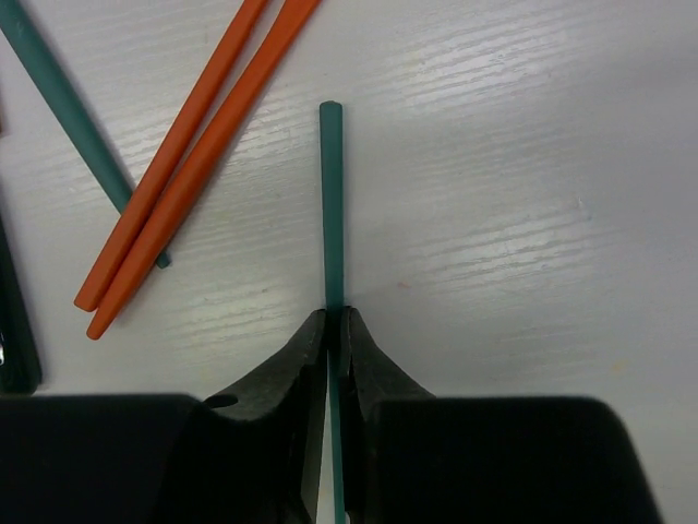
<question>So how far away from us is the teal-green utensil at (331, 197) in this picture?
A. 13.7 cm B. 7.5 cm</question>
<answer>A</answer>
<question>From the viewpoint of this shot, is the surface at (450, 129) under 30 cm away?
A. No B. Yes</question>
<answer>B</answer>
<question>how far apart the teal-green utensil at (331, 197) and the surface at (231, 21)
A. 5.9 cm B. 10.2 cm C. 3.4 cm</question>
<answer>A</answer>
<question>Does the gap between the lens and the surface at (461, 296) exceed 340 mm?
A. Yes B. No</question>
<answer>B</answer>
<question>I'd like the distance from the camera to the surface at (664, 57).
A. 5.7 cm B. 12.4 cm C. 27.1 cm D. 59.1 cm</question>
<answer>B</answer>
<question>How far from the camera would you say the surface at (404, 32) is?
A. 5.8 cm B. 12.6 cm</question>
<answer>B</answer>
